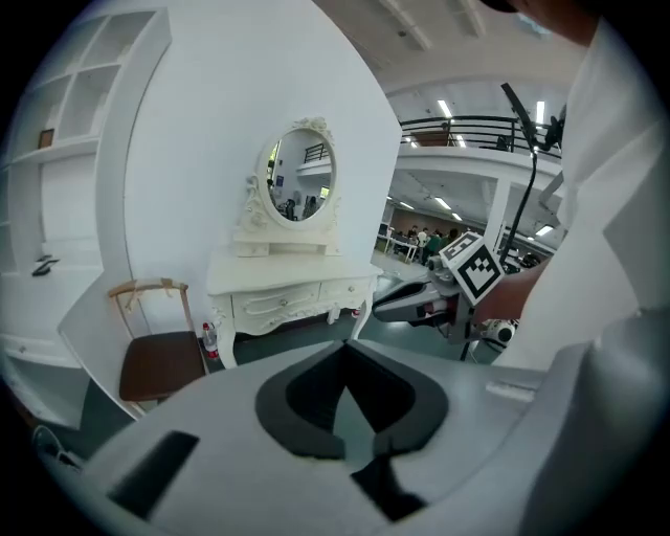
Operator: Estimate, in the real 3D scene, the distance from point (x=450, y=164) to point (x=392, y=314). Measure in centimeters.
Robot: As the crow flies, point (x=450, y=164) to point (x=392, y=314) is 345.0 centimeters.
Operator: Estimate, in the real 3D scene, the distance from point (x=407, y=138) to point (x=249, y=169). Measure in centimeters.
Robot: As the crow flies, point (x=407, y=138) to point (x=249, y=169) is 382.8 centimeters.
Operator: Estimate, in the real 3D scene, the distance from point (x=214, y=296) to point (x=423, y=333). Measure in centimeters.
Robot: As the crow flies, point (x=214, y=296) to point (x=423, y=333) is 225.3 centimeters.
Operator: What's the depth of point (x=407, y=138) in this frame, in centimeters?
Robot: The z-distance from the camera to point (x=407, y=138) is 284.6 centimeters.
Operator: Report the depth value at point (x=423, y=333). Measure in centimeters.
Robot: The camera is separated from point (x=423, y=333) by 187.6 centimeters.
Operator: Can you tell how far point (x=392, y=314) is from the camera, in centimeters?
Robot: The z-distance from the camera to point (x=392, y=314) is 23.0 centimeters.
